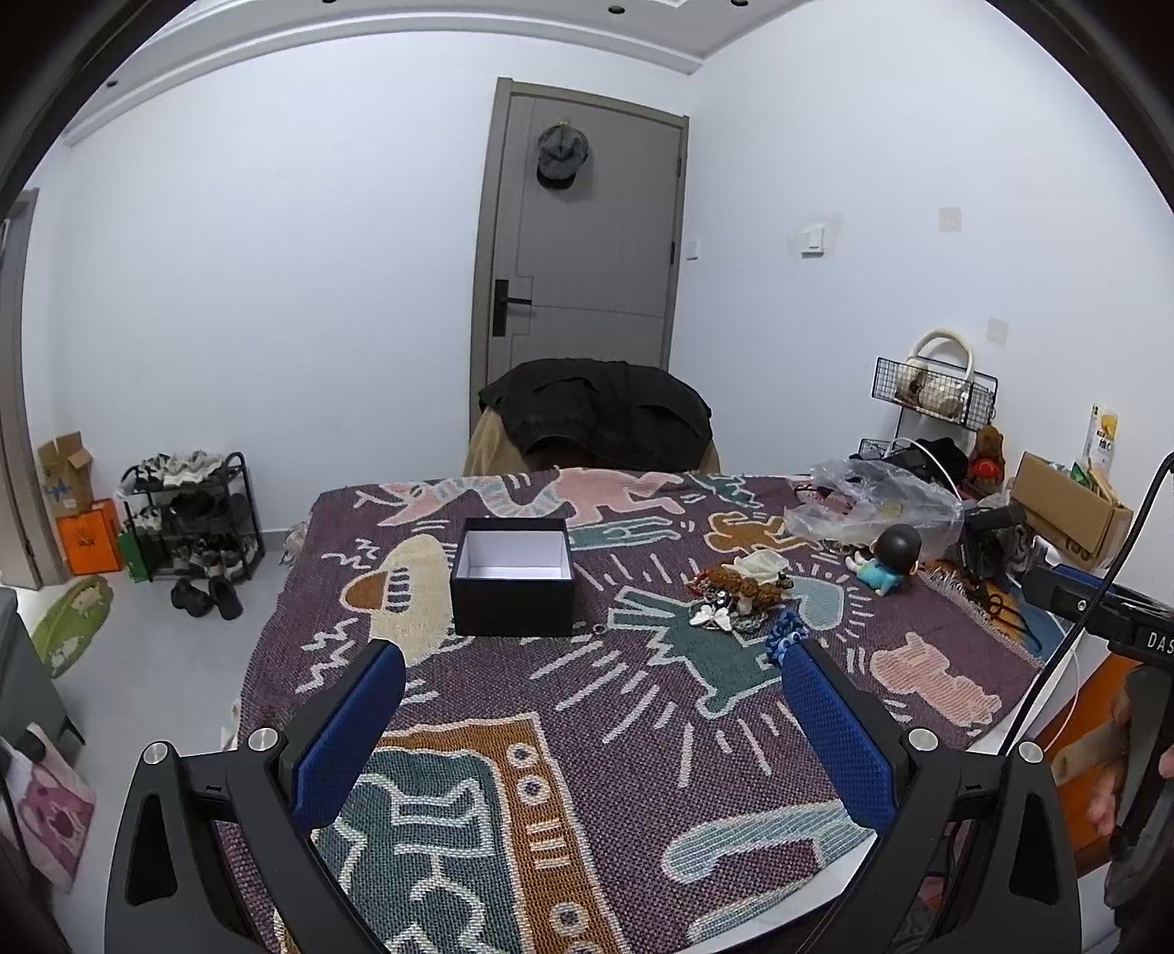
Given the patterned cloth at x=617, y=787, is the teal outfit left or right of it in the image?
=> Right.
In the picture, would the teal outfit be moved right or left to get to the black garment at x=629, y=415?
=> Left.
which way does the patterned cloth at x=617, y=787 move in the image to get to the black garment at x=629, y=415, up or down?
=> Up.
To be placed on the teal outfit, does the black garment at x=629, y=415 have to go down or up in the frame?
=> Down.
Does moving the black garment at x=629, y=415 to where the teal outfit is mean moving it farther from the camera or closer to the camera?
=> Closer.
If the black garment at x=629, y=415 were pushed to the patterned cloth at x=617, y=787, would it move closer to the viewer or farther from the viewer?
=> Closer.
